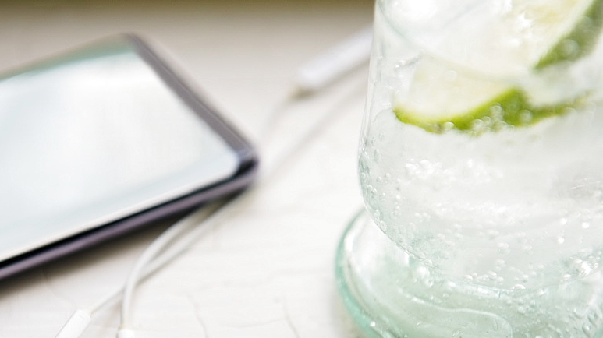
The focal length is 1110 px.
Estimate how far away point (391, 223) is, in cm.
27.8
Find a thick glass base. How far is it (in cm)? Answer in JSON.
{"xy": [467, 312], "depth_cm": 29.7}
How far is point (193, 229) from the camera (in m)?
0.33
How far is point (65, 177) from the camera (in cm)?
32.5
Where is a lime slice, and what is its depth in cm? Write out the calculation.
Location: (467, 102)
Edges: (397, 103), (573, 107)
Size in pixels = √((573 - 397)² + (107 - 103)²) = 176 px
Actual size ≈ 4.0 cm
Depth = focal length · actual size / size in pixels = 1110 · 4.0 / 176 = 25.2 cm
